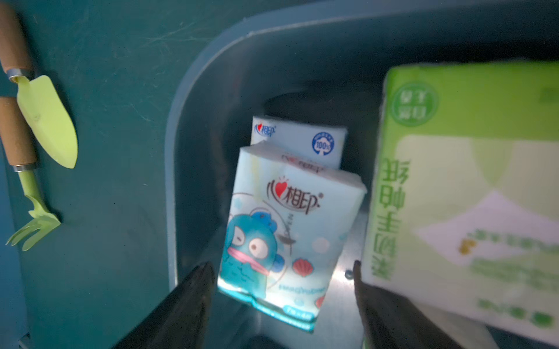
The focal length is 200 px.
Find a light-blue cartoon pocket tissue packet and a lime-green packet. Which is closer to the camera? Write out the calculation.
Light-blue cartoon pocket tissue packet: pixel (290, 229), depth ≈ 7.8 cm
Lime-green packet: pixel (472, 187), depth ≈ 5.6 cm
Comparison: 5.6 < 7.8
Closer: lime-green packet
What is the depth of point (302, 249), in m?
0.079
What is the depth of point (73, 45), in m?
0.199
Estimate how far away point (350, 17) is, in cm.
6.1
